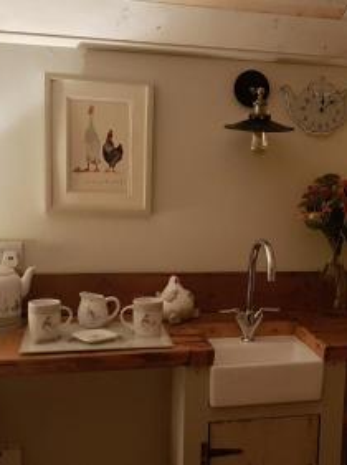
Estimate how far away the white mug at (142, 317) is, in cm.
167.4
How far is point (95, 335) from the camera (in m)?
1.614
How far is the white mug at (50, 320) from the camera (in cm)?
158.1
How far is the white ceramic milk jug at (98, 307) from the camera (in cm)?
172.1
